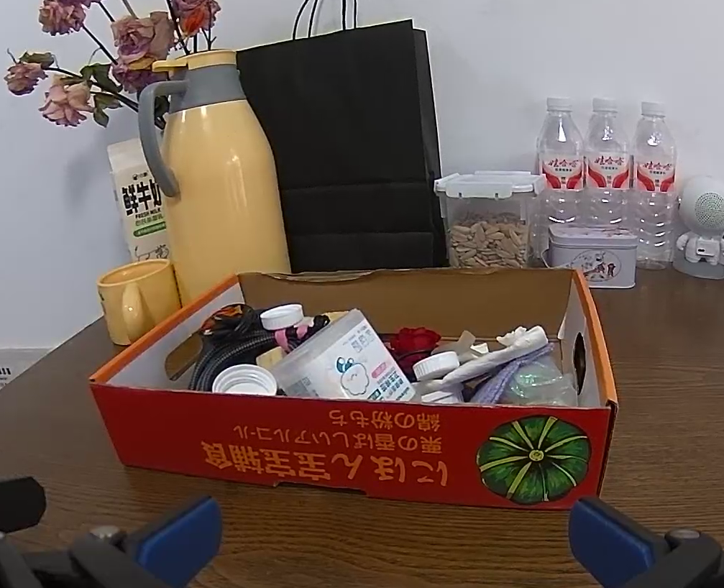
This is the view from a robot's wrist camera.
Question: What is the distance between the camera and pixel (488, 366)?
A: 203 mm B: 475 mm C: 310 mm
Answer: C

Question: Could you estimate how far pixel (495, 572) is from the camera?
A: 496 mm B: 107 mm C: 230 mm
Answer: C

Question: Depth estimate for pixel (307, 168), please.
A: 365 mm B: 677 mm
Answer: B

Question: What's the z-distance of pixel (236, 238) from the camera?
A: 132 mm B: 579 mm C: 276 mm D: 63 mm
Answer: B

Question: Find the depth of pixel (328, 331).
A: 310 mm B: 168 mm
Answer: A

